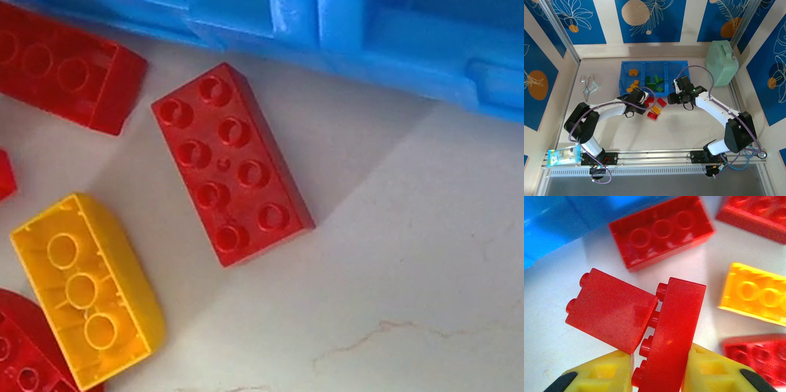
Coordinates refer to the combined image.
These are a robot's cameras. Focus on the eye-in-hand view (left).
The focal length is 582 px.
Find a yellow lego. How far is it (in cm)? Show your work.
Pixel: (89, 291)
Opposite edges: (51, 207), (129, 366)
Apparent size = √((129 - 51)² + (366 - 207)²) = 177 px
Real size ≈ 6.3 cm
Depth = focal length · real size / apparent size = 582 · 6.3 / 177 = 20.7 cm
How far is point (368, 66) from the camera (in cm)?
15.2
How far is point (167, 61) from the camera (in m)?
0.221
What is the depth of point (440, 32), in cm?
14.6
